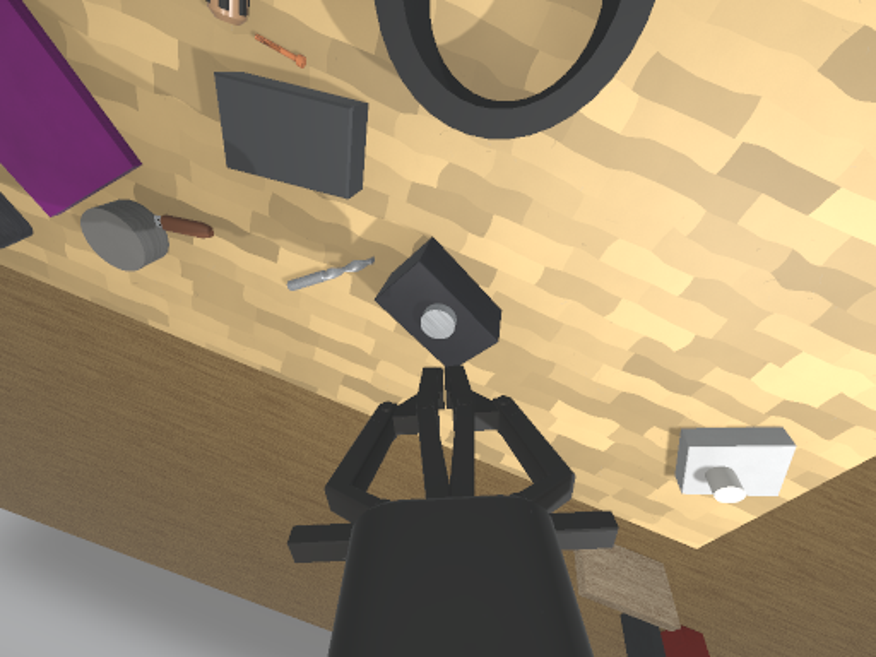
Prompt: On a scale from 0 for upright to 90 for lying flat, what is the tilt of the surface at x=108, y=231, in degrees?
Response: 90

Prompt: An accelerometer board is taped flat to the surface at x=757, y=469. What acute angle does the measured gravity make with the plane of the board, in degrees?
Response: 90

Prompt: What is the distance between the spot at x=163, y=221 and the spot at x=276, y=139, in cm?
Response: 12.4

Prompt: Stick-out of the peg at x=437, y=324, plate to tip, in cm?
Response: 0.7

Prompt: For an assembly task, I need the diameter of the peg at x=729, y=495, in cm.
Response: 1.9

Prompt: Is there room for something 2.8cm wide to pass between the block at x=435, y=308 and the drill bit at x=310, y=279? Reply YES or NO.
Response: NO

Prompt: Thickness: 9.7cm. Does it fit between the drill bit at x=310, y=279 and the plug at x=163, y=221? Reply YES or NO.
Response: NO

